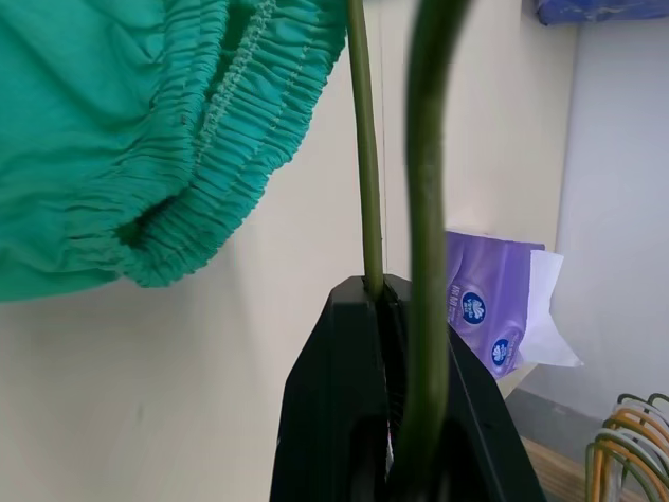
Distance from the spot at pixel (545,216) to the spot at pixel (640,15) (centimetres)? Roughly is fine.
25 cm.
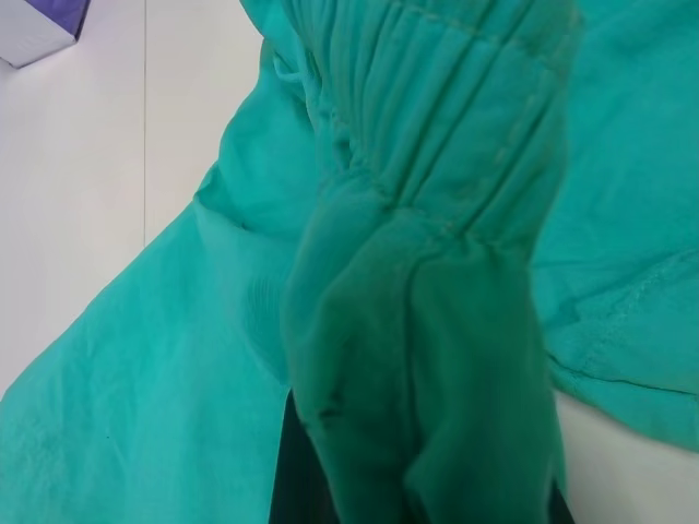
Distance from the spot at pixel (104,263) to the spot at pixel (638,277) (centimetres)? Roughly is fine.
25 cm.
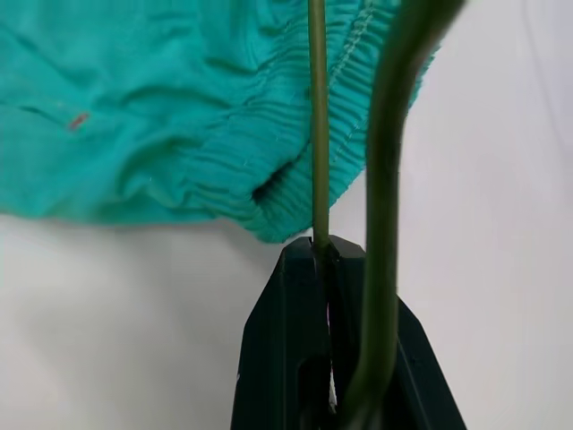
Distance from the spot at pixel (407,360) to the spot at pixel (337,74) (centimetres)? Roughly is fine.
8 cm.
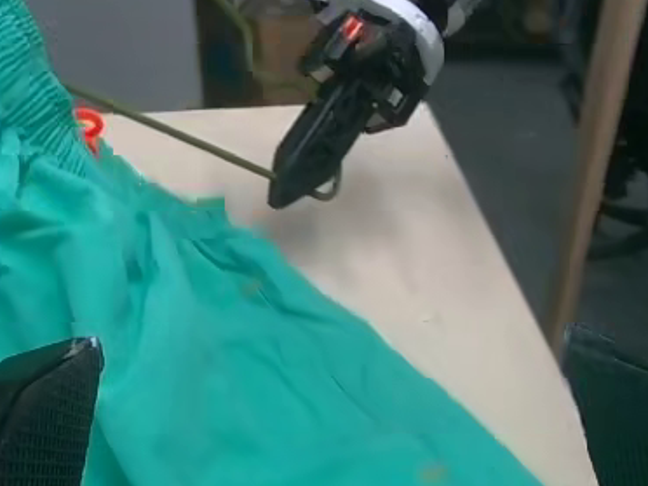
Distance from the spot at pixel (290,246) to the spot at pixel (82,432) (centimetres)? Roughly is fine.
31 cm.
